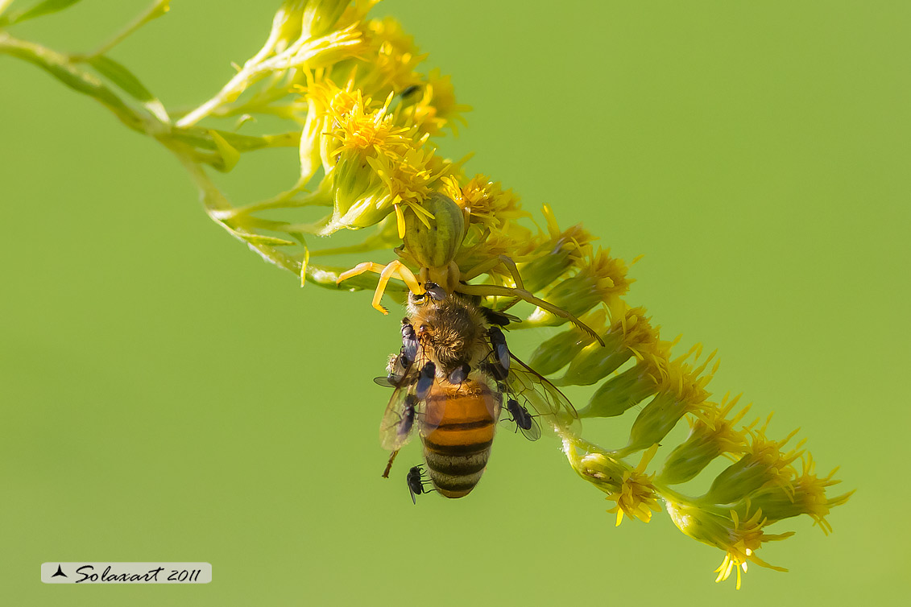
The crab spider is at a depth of 7.4 centimetres.
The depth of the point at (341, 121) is 7.2 centimetres.
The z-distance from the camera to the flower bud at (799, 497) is 7.5 centimetres.
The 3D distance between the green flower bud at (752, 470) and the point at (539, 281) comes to 1.7 centimetres.
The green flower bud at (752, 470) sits 7.4 centimetres from the camera.
